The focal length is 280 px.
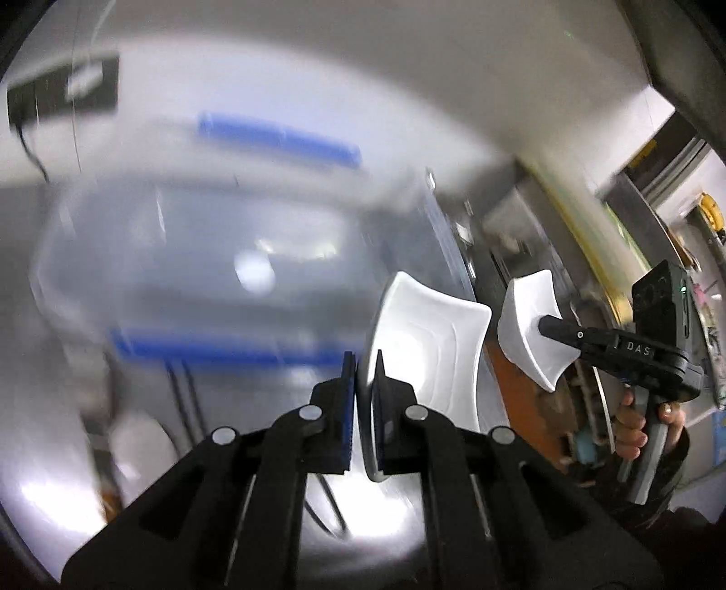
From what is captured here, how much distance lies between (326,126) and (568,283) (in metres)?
0.465

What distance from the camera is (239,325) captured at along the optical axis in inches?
12.02

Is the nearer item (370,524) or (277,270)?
(370,524)

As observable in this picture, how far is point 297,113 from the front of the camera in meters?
0.321

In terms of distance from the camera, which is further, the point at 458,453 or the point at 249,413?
the point at 249,413

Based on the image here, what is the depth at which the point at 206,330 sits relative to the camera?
11.18 inches

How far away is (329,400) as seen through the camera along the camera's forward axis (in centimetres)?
9.1

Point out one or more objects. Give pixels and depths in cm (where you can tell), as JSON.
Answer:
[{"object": "clear plastic bin", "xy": [204, 282]}, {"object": "smaller white dish", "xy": [529, 327], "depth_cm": 25.2}, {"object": "larger white dish", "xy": [431, 345], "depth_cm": 16.4}]

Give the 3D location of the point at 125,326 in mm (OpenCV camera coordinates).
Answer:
(-268, 32, 236)

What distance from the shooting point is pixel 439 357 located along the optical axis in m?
0.165

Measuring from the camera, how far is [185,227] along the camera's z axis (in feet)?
1.074

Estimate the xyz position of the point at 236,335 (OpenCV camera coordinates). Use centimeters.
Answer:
(-14.1, 4.2, 29.7)

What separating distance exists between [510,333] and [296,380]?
9.28 inches

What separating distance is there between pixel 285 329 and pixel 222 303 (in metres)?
0.084

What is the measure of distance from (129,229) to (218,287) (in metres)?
0.169

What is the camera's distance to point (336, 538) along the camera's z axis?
225 mm

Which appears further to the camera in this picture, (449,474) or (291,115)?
(291,115)

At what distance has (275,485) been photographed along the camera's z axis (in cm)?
5.0
